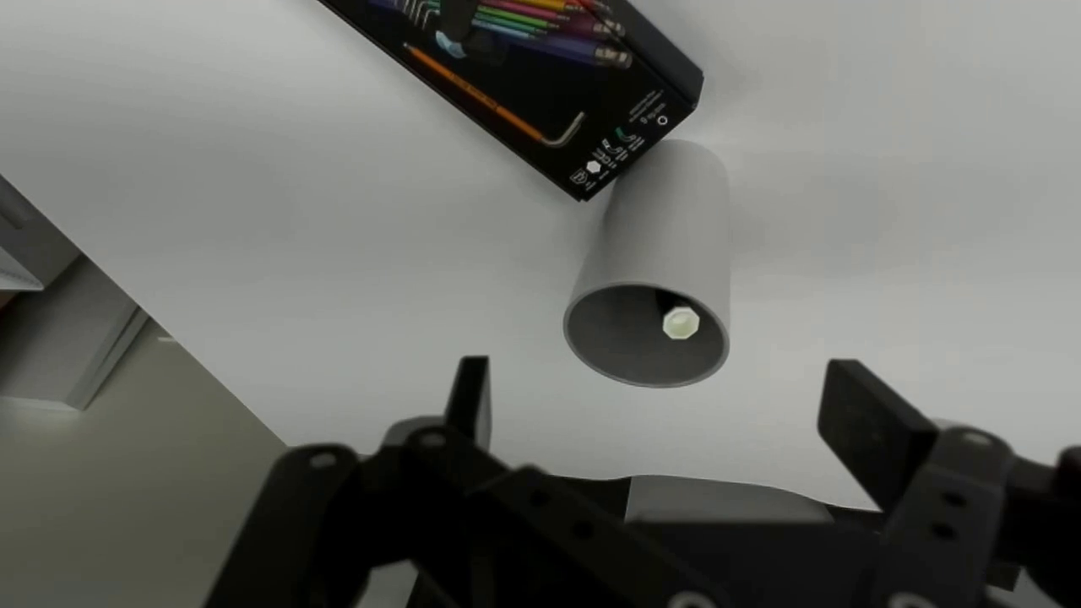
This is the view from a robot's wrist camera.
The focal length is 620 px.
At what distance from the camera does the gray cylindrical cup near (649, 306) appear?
Around 34.6 centimeters.

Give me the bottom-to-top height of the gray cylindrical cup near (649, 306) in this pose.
It stands 14.0 centimeters high.

